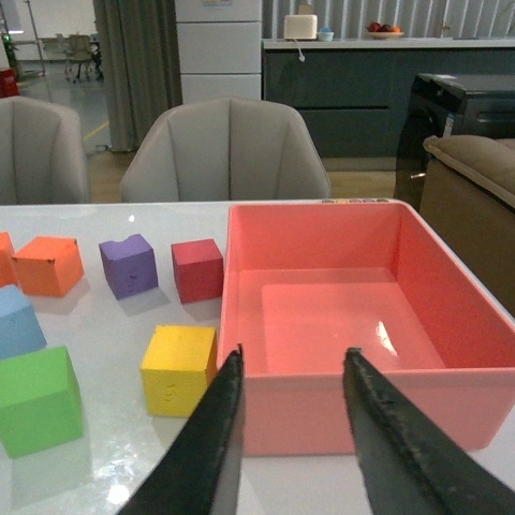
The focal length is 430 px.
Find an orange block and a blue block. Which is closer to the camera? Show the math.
Orange block: at (48, 265), depth ≈ 55.7 cm
Blue block: at (0, 321), depth ≈ 44.3 cm
Comparison: 44.3 < 55.7
Closer to the camera: blue block
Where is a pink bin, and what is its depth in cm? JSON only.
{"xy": [324, 279], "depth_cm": 60.9}
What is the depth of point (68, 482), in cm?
35.5
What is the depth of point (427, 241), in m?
0.509
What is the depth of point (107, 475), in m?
0.360
